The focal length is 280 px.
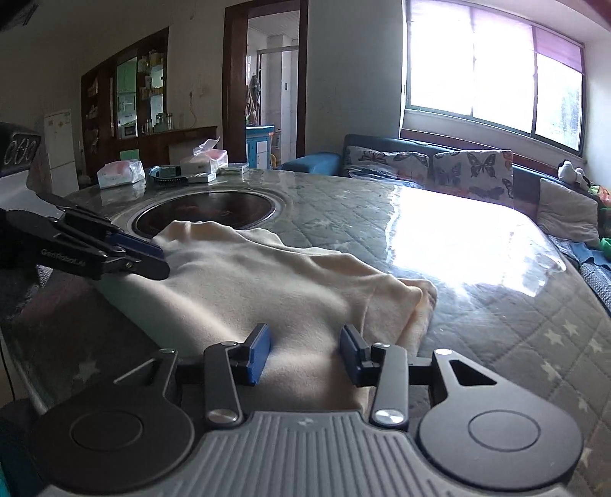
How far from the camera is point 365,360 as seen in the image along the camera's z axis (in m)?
0.10

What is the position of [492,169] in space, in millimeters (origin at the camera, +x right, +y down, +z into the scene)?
(1289, -664, 1568)

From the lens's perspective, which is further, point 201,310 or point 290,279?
point 290,279

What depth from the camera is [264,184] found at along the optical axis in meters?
0.59

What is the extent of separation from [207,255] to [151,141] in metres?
2.43

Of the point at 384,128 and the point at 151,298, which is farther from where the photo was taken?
the point at 384,128

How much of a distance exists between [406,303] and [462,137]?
2772mm

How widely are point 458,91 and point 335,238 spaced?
286.3cm

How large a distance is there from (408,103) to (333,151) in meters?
1.07

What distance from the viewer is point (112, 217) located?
417 millimetres

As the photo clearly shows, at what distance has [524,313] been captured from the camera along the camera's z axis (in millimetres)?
208

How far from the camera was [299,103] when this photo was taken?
212.3cm

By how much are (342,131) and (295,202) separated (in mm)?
1932

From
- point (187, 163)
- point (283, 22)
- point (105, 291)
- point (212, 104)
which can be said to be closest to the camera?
point (105, 291)

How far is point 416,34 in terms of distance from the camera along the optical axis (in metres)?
1.97

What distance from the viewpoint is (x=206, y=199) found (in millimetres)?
500

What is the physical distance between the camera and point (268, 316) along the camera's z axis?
174 mm

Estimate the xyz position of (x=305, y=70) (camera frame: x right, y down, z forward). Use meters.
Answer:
(-0.007, -1.624, 1.951)

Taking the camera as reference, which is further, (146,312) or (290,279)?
(290,279)

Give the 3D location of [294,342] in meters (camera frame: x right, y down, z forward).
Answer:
(-0.006, 0.043, 0.154)

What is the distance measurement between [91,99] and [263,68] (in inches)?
114.96

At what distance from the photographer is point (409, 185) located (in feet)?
5.58

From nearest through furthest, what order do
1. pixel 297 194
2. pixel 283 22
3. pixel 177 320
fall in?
1. pixel 177 320
2. pixel 297 194
3. pixel 283 22
